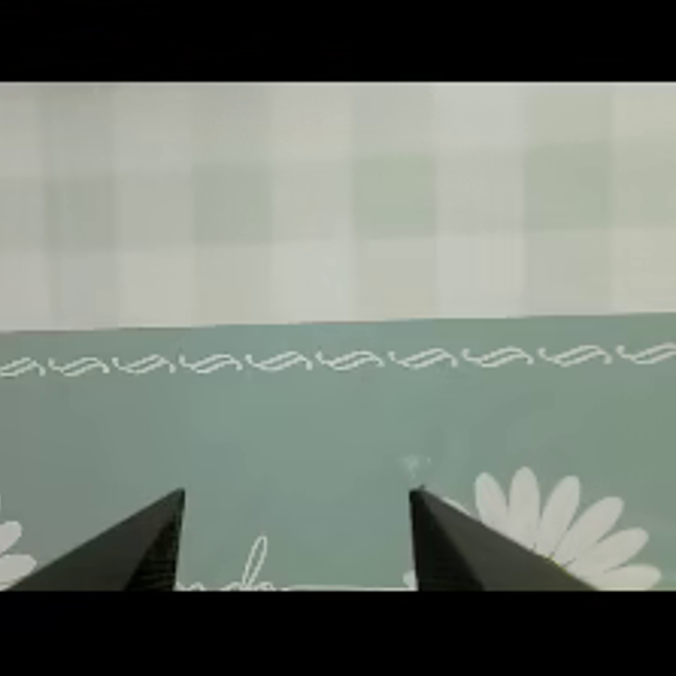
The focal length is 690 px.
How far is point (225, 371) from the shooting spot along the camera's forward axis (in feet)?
1.15

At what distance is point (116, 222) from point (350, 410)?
0.500ft

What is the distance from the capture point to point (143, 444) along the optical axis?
35.5cm

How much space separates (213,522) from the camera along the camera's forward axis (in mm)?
353

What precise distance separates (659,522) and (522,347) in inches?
4.15

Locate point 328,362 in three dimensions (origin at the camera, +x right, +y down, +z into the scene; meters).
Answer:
(-0.005, 0.012, 0.348)

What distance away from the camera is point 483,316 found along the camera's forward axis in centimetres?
34.3

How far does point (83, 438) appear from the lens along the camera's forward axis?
1.169 feet

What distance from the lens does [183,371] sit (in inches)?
13.88

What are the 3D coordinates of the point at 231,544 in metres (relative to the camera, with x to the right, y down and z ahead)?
(-0.055, 0.107, 0.353)

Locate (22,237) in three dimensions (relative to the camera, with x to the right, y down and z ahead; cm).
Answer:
(-16.3, -5.2, 35.4)

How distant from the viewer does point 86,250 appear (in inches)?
13.88

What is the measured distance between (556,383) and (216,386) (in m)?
0.17

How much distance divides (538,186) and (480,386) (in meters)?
0.10

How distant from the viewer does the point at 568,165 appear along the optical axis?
1.110 feet

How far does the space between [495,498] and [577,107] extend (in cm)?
18.8

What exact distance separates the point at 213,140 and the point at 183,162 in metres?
0.02

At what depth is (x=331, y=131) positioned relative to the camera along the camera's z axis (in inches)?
13.53
